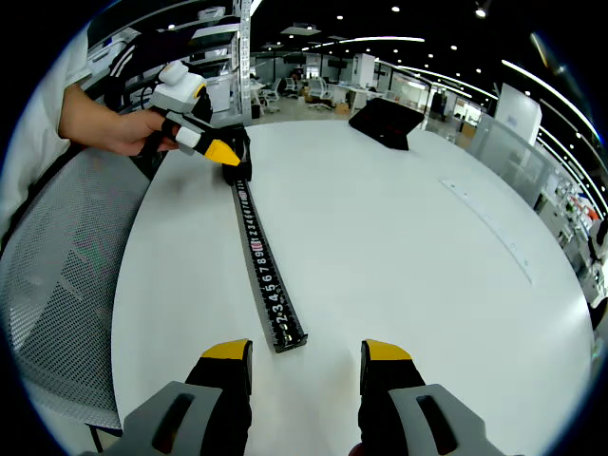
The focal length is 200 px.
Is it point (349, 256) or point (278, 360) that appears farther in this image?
point (349, 256)

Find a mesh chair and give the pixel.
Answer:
(57, 314)

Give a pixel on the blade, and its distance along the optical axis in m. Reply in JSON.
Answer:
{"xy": [261, 261], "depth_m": 0.180}

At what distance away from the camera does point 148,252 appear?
19.3 centimetres

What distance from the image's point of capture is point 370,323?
0.157 metres

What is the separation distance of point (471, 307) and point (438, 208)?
0.179 m

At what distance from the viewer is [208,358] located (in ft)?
0.260

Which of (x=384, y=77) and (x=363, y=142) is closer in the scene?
(x=363, y=142)

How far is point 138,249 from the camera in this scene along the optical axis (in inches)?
7.64

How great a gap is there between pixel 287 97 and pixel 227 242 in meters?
5.590

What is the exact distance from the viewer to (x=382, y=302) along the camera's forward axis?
171 mm

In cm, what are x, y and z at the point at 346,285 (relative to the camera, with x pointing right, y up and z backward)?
(3.7, -4.0, -18.2)

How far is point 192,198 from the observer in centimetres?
26.8

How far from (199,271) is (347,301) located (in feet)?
0.484

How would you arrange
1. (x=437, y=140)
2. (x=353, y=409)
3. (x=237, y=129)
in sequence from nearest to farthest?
(x=353, y=409) → (x=237, y=129) → (x=437, y=140)

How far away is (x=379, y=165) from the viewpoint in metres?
0.363

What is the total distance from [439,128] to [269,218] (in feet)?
18.014

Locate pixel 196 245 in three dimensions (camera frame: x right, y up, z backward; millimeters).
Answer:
(-126, -4, -205)

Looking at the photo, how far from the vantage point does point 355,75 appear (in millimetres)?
3865
